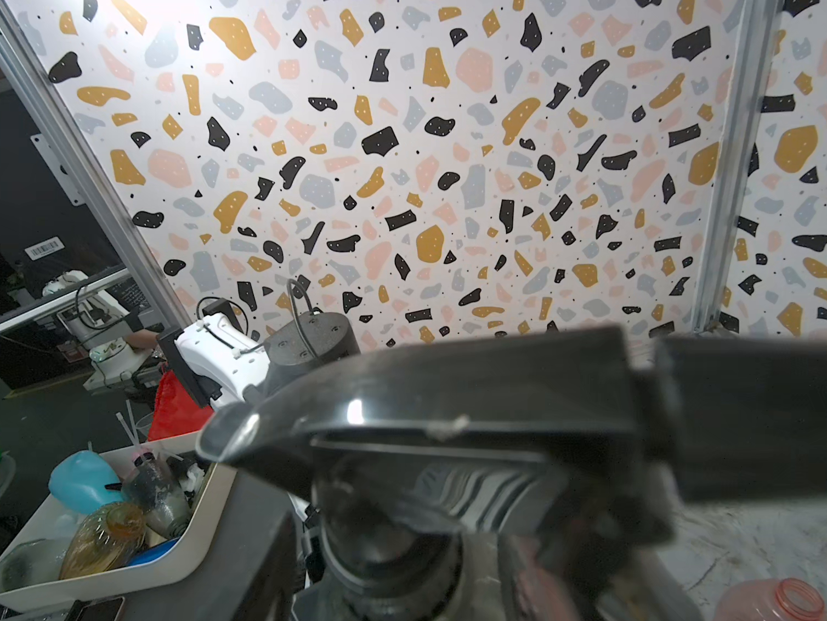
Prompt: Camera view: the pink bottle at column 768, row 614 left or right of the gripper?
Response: Right, judging by the image.

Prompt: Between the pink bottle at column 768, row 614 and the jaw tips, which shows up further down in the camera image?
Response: In the camera image, the pink bottle at column 768, row 614 appears further down.

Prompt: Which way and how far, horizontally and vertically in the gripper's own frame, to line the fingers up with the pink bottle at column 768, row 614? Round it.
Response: It's 13 inches right and 11 inches down.

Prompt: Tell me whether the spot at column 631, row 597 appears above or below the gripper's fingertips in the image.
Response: In the image, the spot at column 631, row 597 is below the gripper's fingertips.

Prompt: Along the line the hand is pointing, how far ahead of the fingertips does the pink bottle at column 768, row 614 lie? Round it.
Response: Around 5 inches to go.

